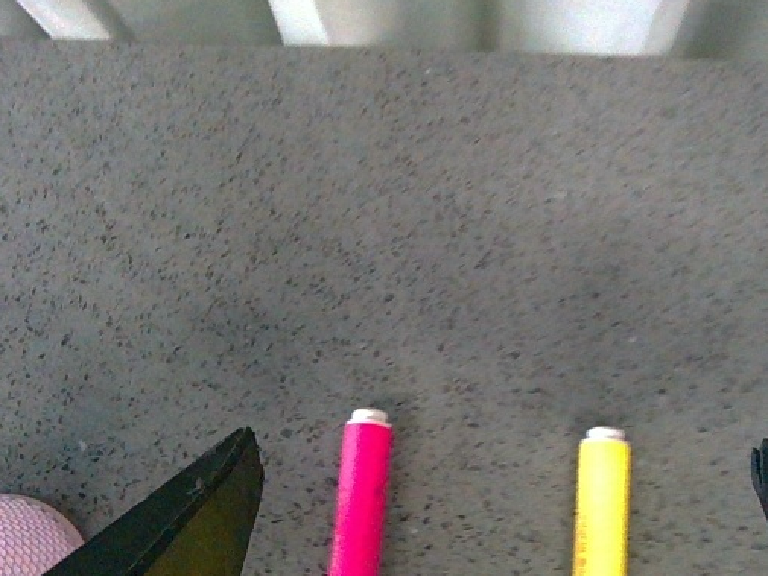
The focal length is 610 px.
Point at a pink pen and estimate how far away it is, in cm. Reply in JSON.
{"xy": [367, 441], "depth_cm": 20.1}
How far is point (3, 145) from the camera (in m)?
0.272
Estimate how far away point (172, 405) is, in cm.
22.2
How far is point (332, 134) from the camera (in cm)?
26.3
